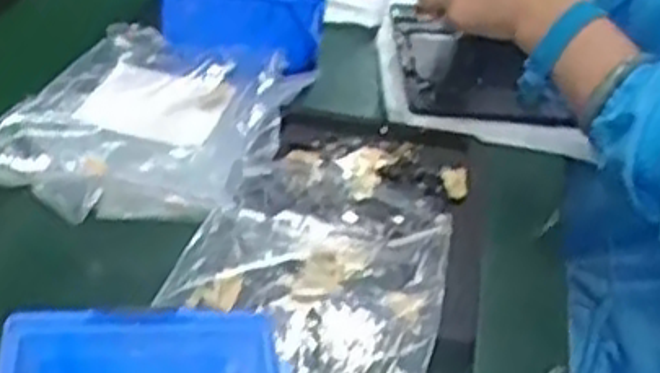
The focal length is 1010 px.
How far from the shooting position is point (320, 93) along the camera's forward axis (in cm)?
81.2

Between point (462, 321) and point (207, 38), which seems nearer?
point (462, 321)

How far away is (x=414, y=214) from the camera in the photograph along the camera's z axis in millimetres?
644

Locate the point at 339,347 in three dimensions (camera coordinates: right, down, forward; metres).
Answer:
(0.005, 0.084, 0.527)

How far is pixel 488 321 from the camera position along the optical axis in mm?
585

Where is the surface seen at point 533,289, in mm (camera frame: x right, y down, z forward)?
(133, 67, 663)

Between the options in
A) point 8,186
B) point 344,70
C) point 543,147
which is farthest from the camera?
point 344,70

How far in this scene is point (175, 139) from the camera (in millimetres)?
750

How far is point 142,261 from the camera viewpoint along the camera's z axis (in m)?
0.655

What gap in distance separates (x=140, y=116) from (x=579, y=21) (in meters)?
0.327

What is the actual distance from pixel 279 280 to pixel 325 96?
0.276 meters

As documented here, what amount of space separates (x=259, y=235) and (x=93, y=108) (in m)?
0.248

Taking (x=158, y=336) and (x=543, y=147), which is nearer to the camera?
(x=158, y=336)

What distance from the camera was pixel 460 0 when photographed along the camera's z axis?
2.499 ft

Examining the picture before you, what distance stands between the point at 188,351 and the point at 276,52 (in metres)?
0.385

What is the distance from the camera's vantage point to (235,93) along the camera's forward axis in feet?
2.582

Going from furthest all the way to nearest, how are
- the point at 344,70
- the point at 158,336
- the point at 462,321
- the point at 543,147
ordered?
the point at 344,70, the point at 543,147, the point at 462,321, the point at 158,336

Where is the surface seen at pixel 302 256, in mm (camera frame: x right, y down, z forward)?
(-16, 41, 590)

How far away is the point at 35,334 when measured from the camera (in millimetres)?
446

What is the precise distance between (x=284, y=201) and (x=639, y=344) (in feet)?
1.124

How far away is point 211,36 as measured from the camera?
81.9 centimetres

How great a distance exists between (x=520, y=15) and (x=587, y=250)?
23.1cm

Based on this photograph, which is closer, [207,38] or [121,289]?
[121,289]
